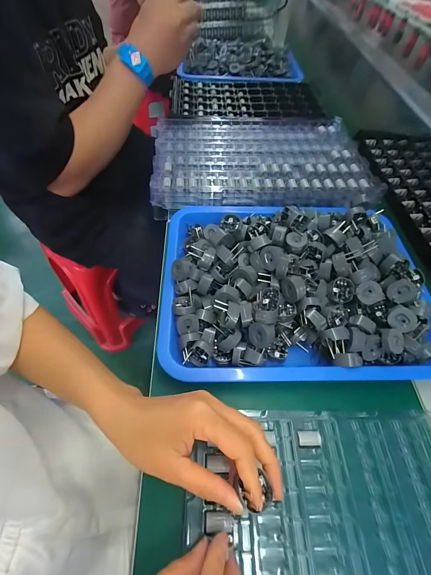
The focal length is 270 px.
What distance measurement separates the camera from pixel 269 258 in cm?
31.6

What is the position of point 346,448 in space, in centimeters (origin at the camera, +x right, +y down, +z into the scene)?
(12.4, 15.2, 25.7)

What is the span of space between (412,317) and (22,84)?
1.905 ft

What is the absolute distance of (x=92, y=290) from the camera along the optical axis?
0.91 metres

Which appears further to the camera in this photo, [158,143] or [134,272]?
[134,272]

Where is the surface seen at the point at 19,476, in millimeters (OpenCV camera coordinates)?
(-151, 146, 210)

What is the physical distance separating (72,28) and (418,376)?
78.8cm

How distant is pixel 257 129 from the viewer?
21.22 inches

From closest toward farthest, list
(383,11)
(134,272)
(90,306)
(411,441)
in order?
(411,441)
(134,272)
(90,306)
(383,11)

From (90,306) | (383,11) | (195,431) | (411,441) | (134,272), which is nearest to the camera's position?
(195,431)

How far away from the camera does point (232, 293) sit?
0.984 feet

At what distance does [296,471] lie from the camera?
24.2 centimetres

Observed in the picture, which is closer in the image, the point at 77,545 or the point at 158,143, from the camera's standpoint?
the point at 77,545

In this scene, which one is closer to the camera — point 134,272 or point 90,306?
point 134,272

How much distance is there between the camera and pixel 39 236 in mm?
639

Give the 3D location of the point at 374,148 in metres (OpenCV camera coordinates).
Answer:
(0.333, -0.290, 0.569)

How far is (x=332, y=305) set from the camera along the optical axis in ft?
1.01

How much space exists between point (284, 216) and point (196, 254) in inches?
5.31

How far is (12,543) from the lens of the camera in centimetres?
25.2

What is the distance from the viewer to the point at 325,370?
0.926ft

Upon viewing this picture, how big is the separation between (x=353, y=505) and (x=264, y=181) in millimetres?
417

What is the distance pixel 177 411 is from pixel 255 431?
64 millimetres

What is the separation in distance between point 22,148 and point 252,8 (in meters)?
0.91
